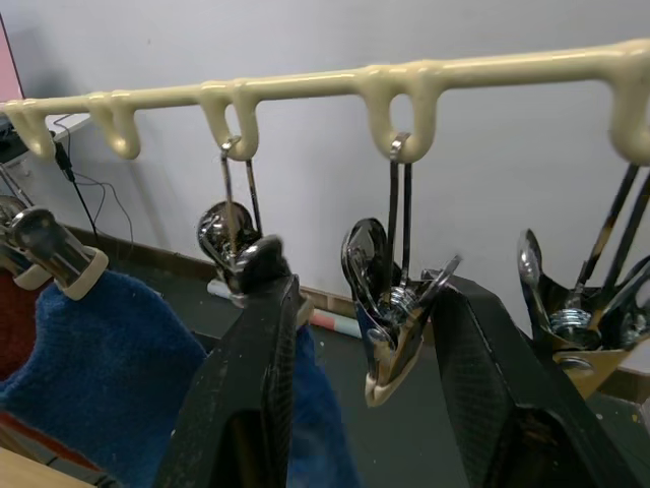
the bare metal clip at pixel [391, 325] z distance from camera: 3.7 inches.
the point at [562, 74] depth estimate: 2.8 inches.
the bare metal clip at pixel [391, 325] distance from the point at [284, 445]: 1.4 inches.
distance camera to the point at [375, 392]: 4.4 inches.
